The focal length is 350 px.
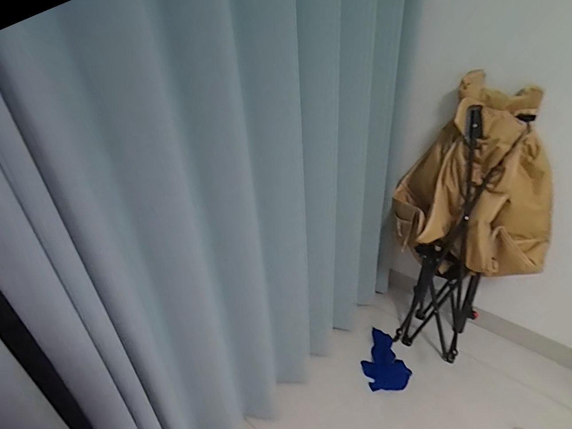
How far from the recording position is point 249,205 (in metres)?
0.94

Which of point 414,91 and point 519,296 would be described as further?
point 519,296

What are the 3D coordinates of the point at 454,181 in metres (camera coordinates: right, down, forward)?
(0.552, -0.107, 1.163)

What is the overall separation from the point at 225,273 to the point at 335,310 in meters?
0.54

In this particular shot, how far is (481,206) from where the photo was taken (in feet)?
3.65

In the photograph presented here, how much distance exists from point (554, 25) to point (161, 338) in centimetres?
162.9

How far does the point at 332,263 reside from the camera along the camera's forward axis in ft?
4.14

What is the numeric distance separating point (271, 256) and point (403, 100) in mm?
719

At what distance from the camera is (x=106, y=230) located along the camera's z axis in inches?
32.59

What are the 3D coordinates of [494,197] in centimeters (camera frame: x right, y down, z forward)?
(64.5, -5.3, 109.8)

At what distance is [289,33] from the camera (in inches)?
30.80

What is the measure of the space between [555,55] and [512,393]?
1203 millimetres

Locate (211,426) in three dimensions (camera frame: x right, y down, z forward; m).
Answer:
(-0.254, 0.720, 1.206)

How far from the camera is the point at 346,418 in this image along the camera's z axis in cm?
127.0

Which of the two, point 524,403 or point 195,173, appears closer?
point 195,173

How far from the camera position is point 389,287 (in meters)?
1.66

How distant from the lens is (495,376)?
1.32 metres

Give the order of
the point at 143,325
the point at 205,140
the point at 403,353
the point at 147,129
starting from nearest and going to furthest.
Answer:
the point at 147,129
the point at 205,140
the point at 143,325
the point at 403,353

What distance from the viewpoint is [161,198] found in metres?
0.80

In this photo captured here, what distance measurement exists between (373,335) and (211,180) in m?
1.04

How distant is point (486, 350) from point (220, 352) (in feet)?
3.31

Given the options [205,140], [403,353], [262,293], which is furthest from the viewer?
[403,353]

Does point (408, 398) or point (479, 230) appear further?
point (408, 398)
